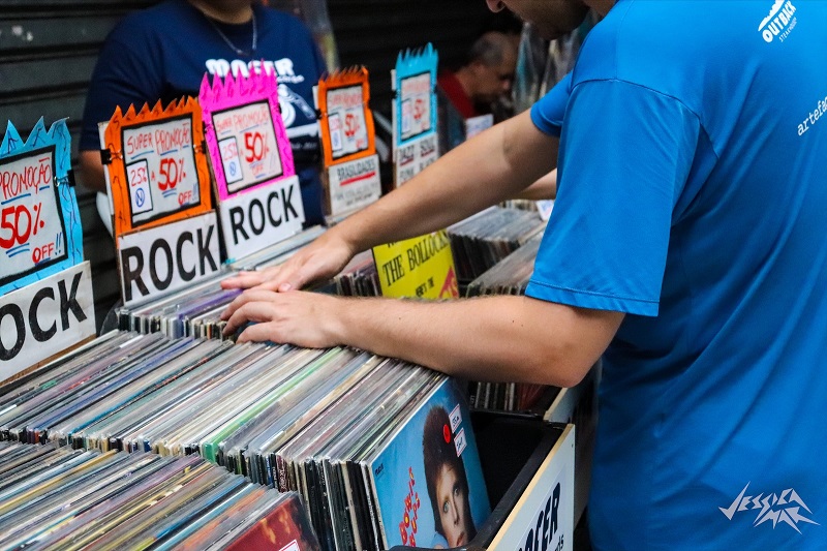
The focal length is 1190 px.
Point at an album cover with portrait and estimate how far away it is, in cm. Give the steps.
Pixel: (431, 476)
Edge pixels: (423, 546), (443, 380)
Apparent size = √((443 − 423)² + (546 − 380)²) = 167 px
Actual size ≈ 28.0 cm
Distance = focal length × actual size ÷ apparent size = 1190 × 28.0 ÷ 167 = 199.5 cm
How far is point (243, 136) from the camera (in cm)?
266.8
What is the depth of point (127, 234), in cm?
236.4
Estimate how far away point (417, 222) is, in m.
2.636
